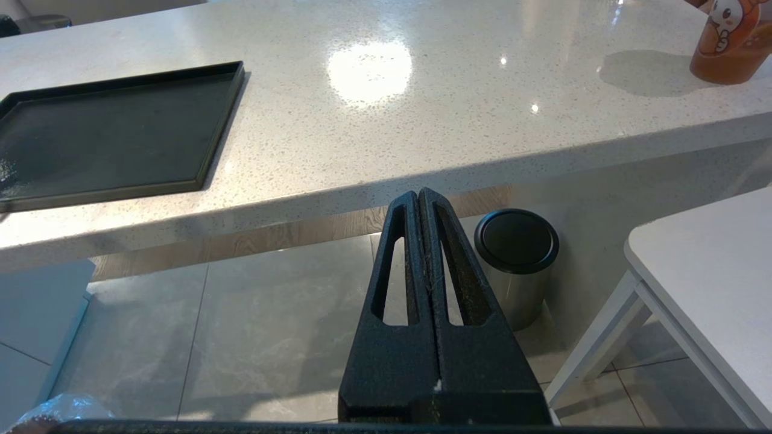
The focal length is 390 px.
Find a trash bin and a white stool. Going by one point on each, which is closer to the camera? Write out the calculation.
Trash bin: pixel (515, 237), depth ≈ 96.6 cm
White stool: pixel (695, 281), depth ≈ 41.4 cm
Depths: 41.4 < 96.6
Closer: white stool
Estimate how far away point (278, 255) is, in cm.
138.4
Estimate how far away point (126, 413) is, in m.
1.082
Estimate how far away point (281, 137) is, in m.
0.452
